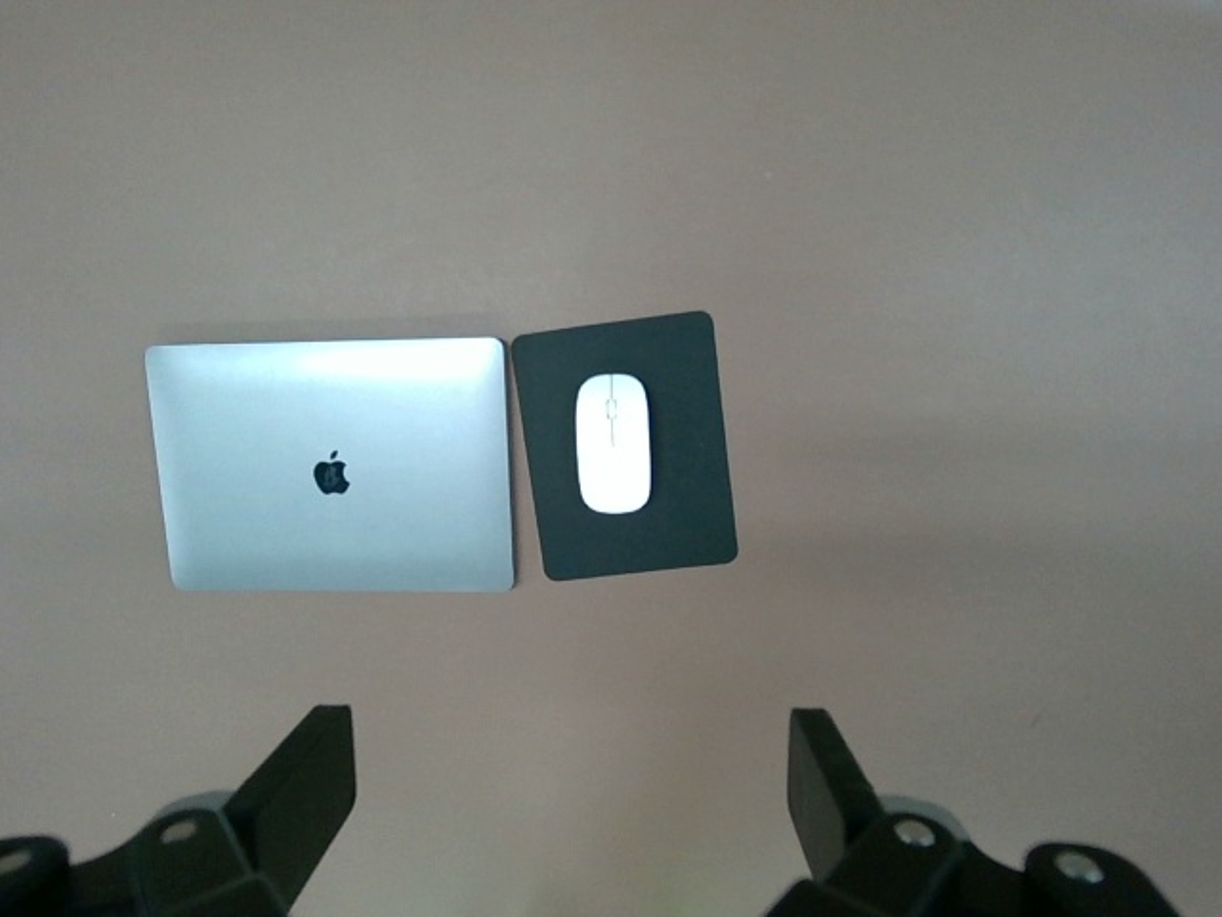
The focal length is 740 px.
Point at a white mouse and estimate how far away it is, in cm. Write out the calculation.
Pixel: (613, 405)
Opposite edges: (609, 374), (616, 512)
Apparent size = sqrt((616 - 609)^2 + (512 - 374)^2) = 138 px
Physical size: about 11.1 cm
Distance = focal length * physical size / apparent size = 740 * 11.1 / 138 = 59.5 cm
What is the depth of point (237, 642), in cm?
65.7
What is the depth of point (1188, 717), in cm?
62.1
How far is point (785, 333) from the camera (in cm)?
59.1
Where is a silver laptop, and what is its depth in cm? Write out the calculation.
Pixel: (346, 463)
Opposite edges: (159, 471), (509, 464)
Apparent size = sqrt((509 - 159)^2 + (471 - 464)^2) = 350 px
Physical size: about 30.4 cm
Distance = focal length * physical size / apparent size = 740 * 30.4 / 350 = 64.3 cm
